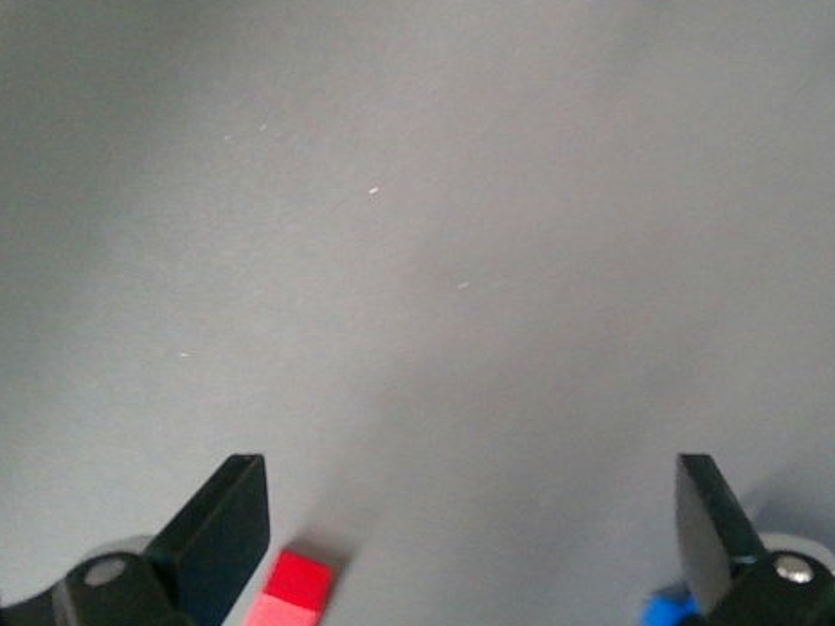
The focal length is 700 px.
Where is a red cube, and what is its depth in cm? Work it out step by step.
Position in the image: (285, 614)
Edges: (261, 589), (319, 618)
Size in the image = √((319 − 261)² + (618 − 589)²) = 65 px
True size ≈ 3.9 cm
Depth = focal length × true size / size in the image = 700 × 3.9 / 65 = 42.0 cm
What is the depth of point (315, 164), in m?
0.363
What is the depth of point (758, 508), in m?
0.429
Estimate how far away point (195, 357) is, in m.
0.394
